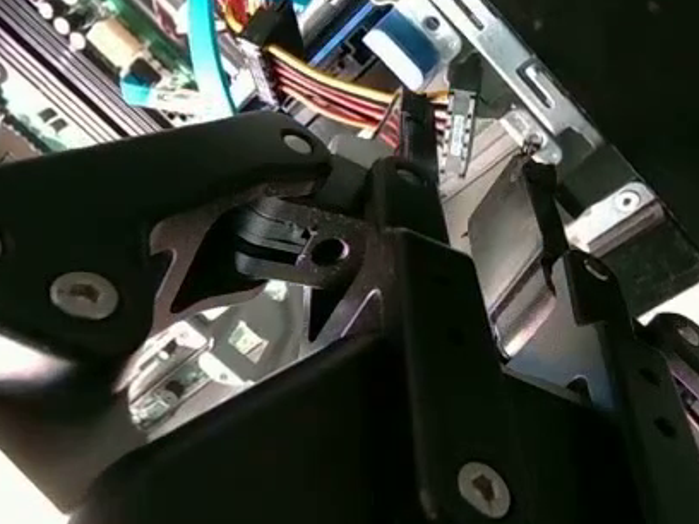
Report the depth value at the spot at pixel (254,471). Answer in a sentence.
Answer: From the viewpoint of this photo, the spot at pixel (254,471) is 0.066 meters away.
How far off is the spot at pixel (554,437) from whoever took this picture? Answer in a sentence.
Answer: The spot at pixel (554,437) lies at roughly 0.083 meters from the camera.
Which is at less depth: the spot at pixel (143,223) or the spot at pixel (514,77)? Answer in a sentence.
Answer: The nearer to the camera, of the spot at pixel (143,223) and the spot at pixel (514,77), is the spot at pixel (143,223).
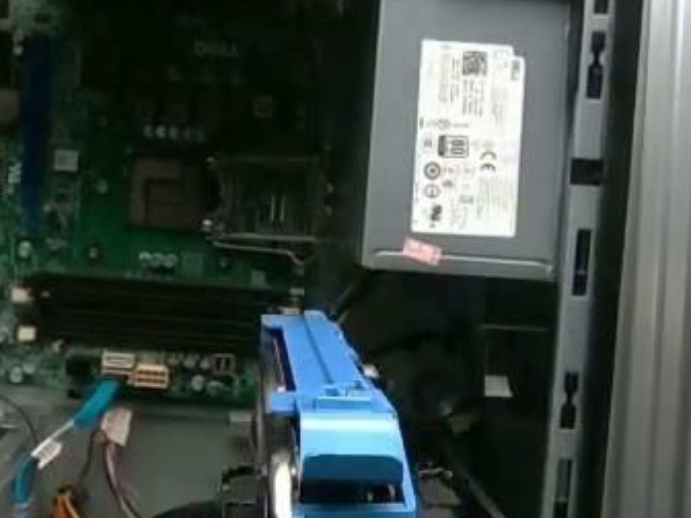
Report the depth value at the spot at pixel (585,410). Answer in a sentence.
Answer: From the viewpoint of this photo, the spot at pixel (585,410) is 0.335 meters away.
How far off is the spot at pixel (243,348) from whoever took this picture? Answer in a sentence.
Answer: The spot at pixel (243,348) lies at roughly 0.465 meters from the camera.
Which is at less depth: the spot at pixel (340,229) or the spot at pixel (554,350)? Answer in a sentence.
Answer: The nearer to the camera, of the spot at pixel (340,229) and the spot at pixel (554,350), is the spot at pixel (554,350).
